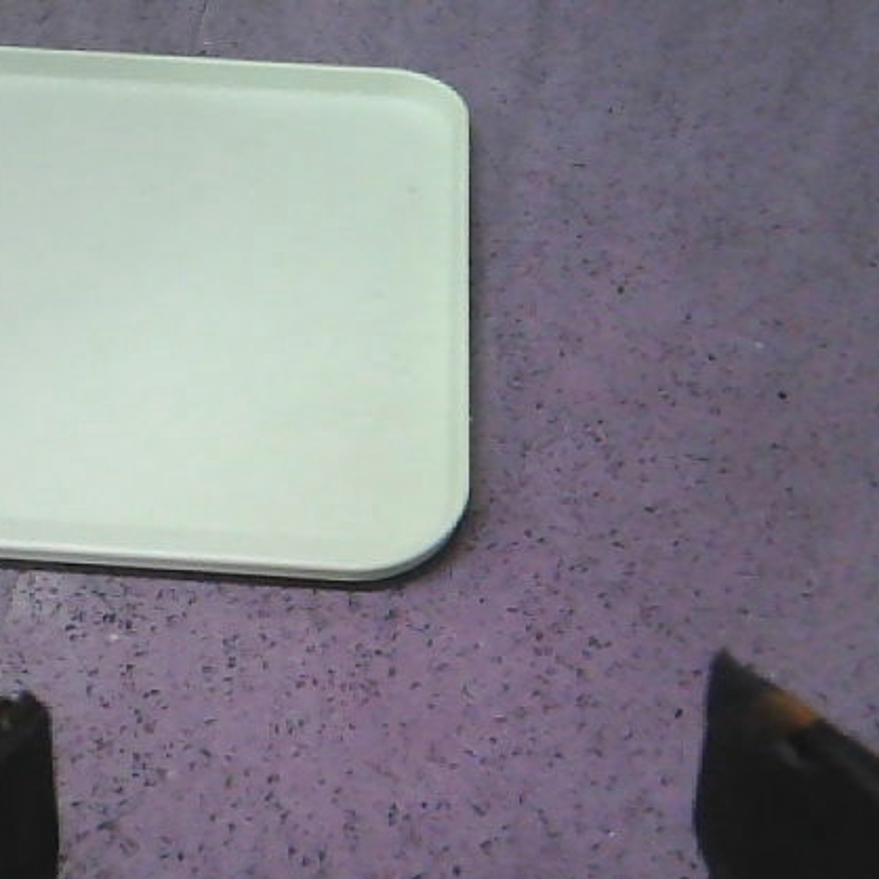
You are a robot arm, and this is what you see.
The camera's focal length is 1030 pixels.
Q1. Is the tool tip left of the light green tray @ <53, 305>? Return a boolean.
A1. false

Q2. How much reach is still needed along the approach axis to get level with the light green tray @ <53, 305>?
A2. I'd say 10.7 inches.

